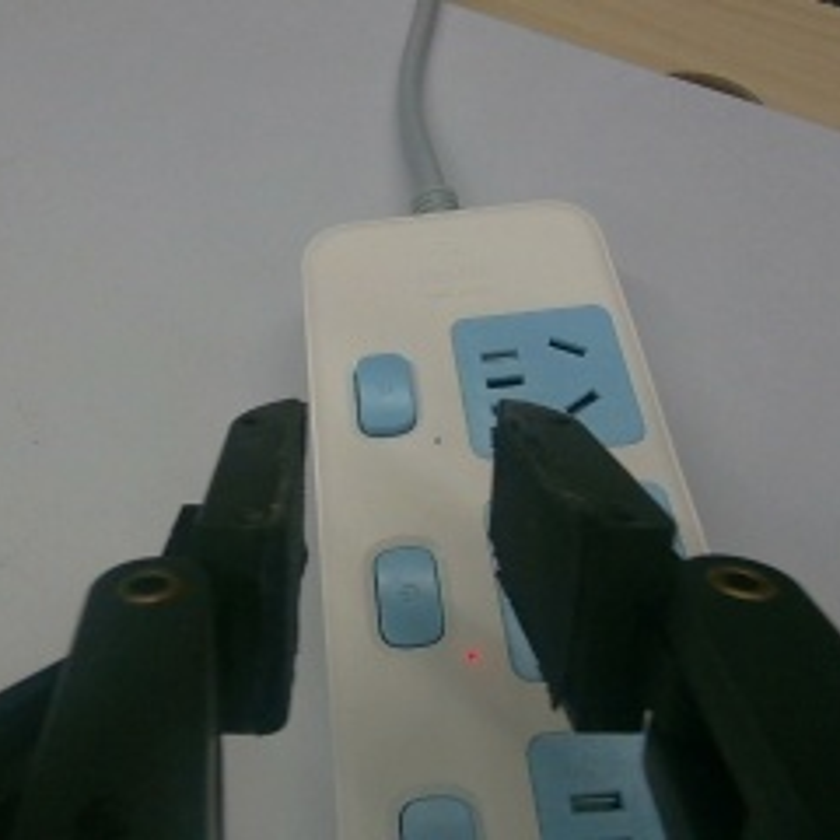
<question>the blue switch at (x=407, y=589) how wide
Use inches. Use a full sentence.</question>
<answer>Edge to edge, the blue switch at (x=407, y=589) spans 0.4 inches.</answer>
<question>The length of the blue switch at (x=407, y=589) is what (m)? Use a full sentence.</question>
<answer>The actual length of the blue switch at (x=407, y=589) is close to 0.018 meters.</answer>
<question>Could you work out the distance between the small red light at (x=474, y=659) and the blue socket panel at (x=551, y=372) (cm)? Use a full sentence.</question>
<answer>The estimated distance from the blue socket panel at (x=551, y=372) to the small red light at (x=474, y=659) is 6.1 centimeters.</answer>
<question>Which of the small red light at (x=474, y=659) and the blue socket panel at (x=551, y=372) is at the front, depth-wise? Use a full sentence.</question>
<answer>The nearer to the camera, of the small red light at (x=474, y=659) and the blue socket panel at (x=551, y=372), is the small red light.</answer>
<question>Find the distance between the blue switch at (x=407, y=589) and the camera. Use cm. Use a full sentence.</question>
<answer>Measured from the camera, the blue switch at (x=407, y=589) is 13.7 centimeters away.</answer>
